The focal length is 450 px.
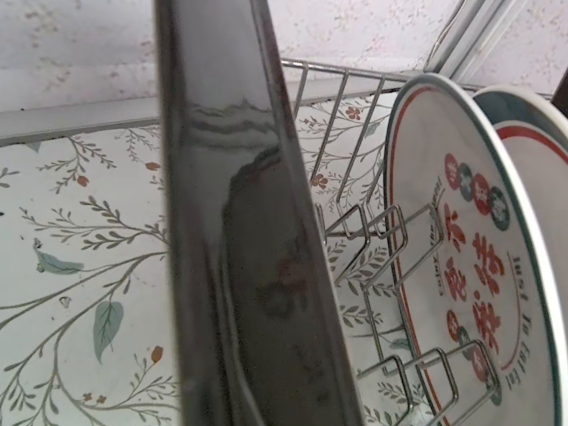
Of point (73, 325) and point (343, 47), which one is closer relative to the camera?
point (73, 325)

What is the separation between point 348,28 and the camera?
43.8 cm

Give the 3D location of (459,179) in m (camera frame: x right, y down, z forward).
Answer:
(0.092, -0.016, 0.221)

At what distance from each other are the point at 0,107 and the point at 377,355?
304 millimetres

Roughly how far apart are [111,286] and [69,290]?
0.069ft

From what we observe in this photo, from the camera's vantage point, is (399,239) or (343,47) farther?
(343,47)

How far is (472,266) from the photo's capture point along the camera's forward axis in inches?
8.82

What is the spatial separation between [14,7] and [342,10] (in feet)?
0.834

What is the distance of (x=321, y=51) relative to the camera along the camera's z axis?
44.8 centimetres

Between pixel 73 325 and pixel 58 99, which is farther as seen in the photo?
pixel 58 99

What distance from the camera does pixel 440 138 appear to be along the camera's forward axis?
225 millimetres

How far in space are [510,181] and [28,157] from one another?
11.49 inches

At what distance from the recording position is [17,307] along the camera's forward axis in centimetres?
26.3

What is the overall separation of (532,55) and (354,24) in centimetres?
19.7

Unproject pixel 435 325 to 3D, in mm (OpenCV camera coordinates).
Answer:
(101, 69, 284)

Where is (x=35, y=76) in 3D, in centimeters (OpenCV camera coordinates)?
(-17.0, -9.0, 34.4)

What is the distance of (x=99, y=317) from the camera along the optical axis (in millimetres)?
270

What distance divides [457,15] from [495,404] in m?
0.408

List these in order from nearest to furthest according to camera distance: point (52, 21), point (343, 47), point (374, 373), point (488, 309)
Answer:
point (488, 309) < point (374, 373) < point (52, 21) < point (343, 47)

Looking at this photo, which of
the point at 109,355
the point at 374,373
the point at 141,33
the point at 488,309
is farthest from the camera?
the point at 141,33

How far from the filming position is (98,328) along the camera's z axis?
267 mm

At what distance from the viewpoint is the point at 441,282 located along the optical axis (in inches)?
10.70

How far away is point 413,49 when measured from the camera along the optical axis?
50.7 cm
